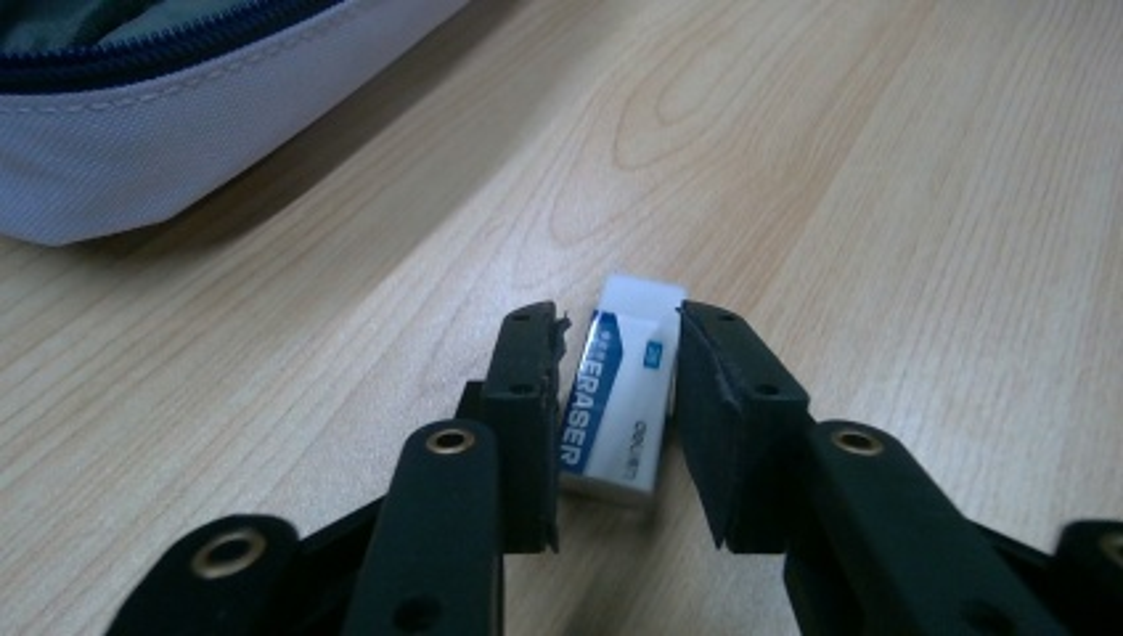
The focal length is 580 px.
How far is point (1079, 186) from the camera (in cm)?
14.6
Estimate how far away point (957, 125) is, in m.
0.158
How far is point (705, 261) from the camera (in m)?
0.133
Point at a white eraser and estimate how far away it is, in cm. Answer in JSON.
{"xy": [618, 390], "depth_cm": 9.4}
